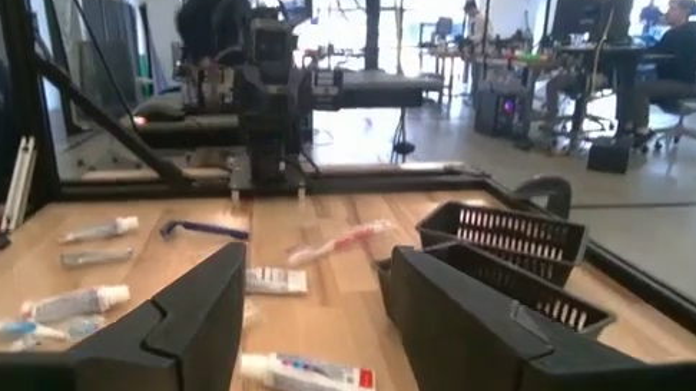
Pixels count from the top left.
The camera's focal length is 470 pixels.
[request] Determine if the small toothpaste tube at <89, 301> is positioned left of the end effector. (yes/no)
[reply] Yes
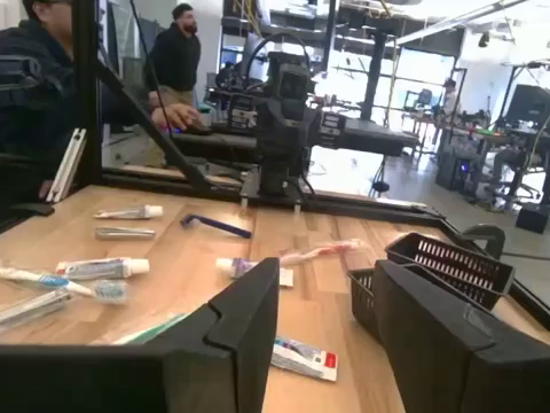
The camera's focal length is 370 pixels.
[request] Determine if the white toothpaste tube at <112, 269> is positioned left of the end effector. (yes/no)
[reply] Yes
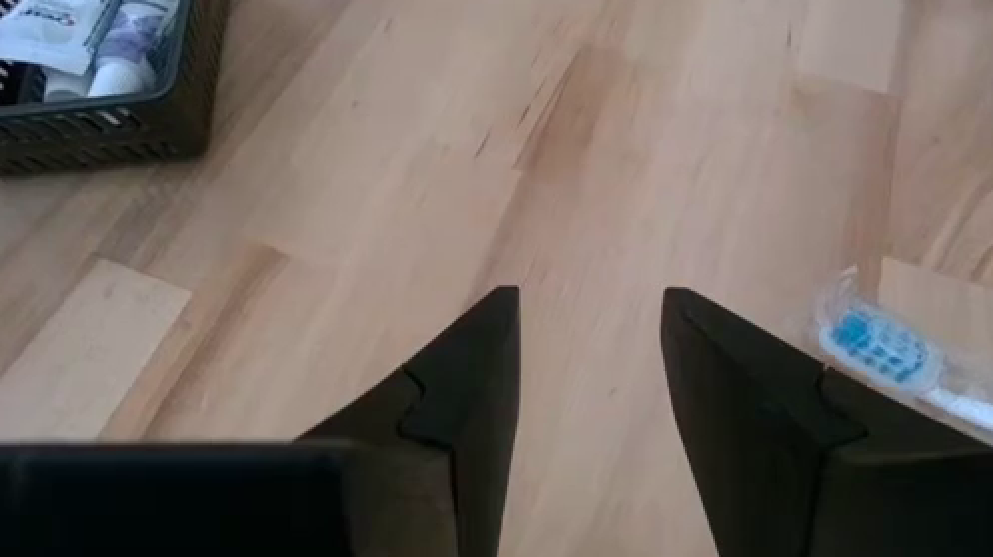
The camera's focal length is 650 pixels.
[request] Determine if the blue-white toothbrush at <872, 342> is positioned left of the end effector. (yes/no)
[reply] No
